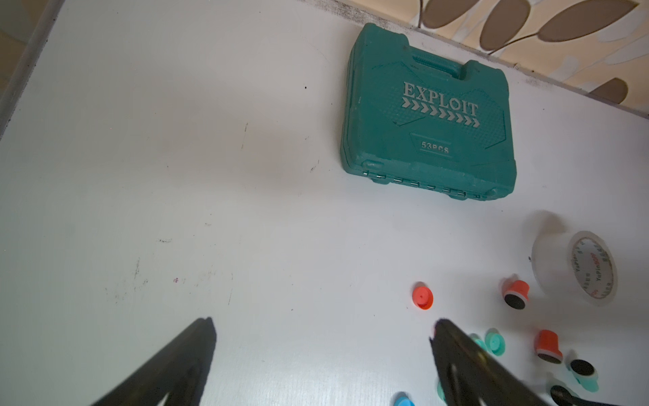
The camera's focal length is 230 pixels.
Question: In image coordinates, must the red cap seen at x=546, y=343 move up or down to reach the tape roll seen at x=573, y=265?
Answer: up

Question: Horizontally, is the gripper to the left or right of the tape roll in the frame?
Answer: left

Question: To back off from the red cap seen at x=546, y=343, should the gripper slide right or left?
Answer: left

